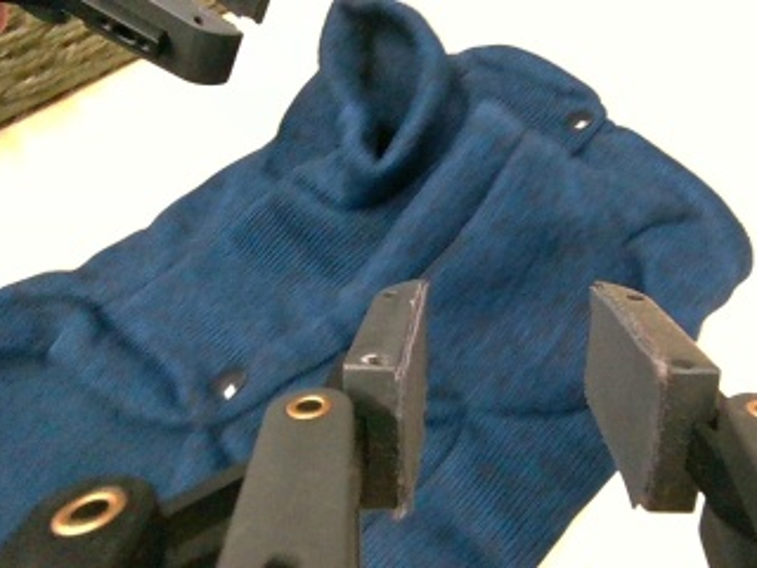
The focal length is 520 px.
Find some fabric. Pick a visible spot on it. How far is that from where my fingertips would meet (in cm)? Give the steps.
Where the fingertips would meet: at (496, 313), depth ≈ 11.2 cm
Fabric: at (308, 237), depth ≈ 21.1 cm
Ahead = object depth − fingertip depth = 21.1 − 11.2 = 9.9 cm
Right of the fingertips ≈ -6.9 cm
Down from the fingertips ≈ -2.5 cm
Straight-line distance = √(ahead² + right² + down²) = √(9.9² + (-6.9)² + (-2.5)²) = 12.3 cm
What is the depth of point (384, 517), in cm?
16.3
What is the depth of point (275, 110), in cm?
26.6
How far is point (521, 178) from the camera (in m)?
0.187
